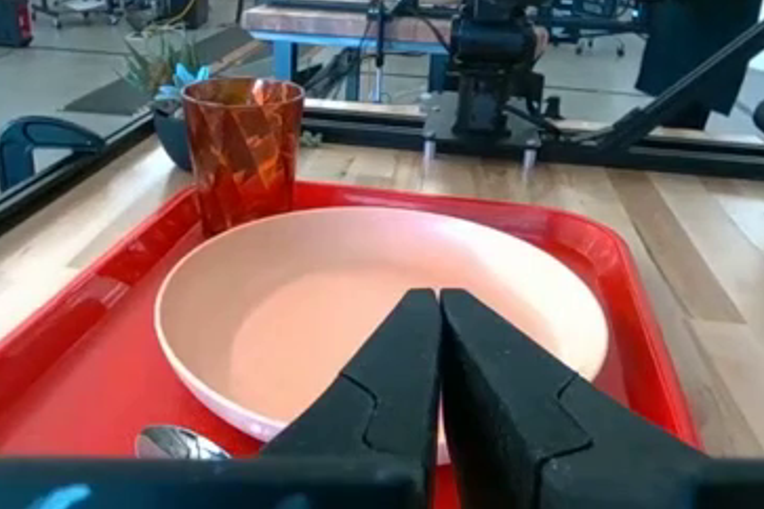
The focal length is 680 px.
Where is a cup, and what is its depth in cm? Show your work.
Position in the image: (243, 112)
Opposite edges: (192, 160), (298, 144)
Apparent size = sqrt((298 - 192)^2 + (160 - 144)^2) = 107 px
Actual size: about 7.9 cm
Distance = focal length * actual size / apparent size = 680 * 7.9 / 107 = 50.2 cm
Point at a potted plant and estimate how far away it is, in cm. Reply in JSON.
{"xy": [158, 64], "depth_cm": 64.3}
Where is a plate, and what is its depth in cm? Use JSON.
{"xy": [276, 299], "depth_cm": 43.9}
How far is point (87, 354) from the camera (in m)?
0.39
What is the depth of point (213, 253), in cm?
44.0
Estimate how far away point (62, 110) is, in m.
3.66
